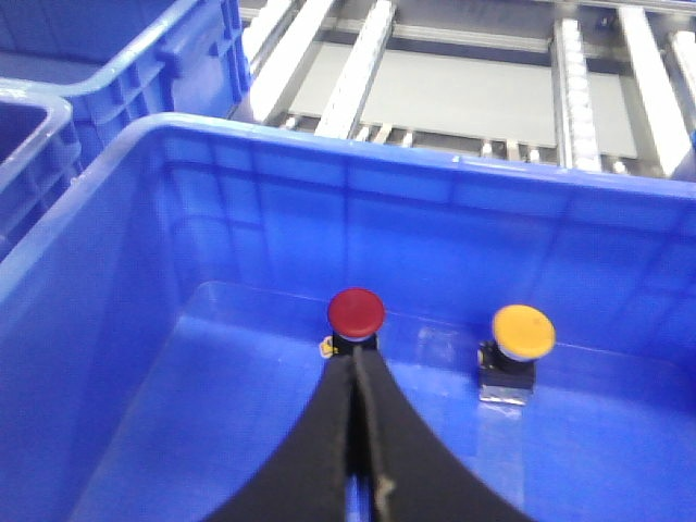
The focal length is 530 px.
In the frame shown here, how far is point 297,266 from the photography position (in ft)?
1.350

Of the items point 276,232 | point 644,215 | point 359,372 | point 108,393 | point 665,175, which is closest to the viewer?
point 359,372

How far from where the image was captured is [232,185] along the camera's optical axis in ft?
1.195

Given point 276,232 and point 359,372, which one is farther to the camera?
point 276,232

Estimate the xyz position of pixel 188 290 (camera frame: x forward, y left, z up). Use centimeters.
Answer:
(42.8, 13.1, -3.3)

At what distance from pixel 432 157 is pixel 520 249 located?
0.289ft

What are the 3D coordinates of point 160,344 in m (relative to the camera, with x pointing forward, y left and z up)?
(0.401, 0.144, -0.071)

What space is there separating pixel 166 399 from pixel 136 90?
236 millimetres

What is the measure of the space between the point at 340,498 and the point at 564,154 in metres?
0.608

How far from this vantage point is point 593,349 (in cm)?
40.4

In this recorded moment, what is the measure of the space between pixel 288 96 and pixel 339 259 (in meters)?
0.338

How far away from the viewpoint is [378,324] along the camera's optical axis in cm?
33.7

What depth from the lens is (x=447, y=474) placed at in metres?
0.071

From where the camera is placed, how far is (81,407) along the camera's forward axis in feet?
1.047

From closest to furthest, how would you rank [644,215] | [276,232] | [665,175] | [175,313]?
[644,215] < [276,232] < [175,313] < [665,175]

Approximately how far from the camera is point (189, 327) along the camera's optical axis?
0.418 meters

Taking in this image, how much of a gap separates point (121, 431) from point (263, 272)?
0.149 metres

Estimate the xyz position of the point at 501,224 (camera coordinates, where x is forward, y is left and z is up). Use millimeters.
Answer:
(337, -94, 16)

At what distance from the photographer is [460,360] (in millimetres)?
400

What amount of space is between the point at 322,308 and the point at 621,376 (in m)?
0.227

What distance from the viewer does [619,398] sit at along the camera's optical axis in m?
0.379

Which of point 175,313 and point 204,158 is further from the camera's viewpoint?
point 175,313

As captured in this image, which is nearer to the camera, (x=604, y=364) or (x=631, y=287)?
(x=631, y=287)
